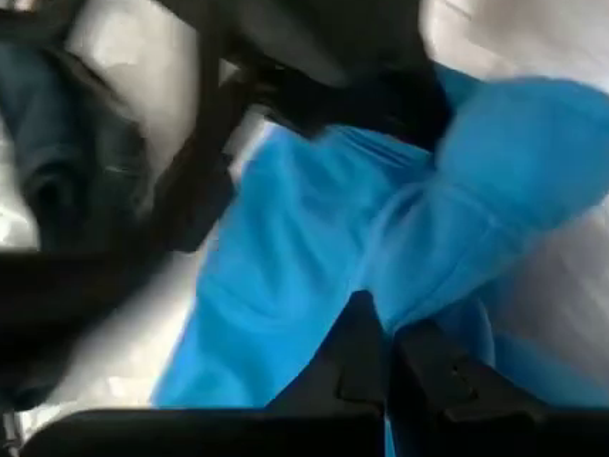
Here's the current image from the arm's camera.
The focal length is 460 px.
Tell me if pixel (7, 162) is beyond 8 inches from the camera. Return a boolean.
True
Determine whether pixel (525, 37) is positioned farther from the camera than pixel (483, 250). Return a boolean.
True
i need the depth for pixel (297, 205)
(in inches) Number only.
9.2
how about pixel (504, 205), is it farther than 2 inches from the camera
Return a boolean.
True
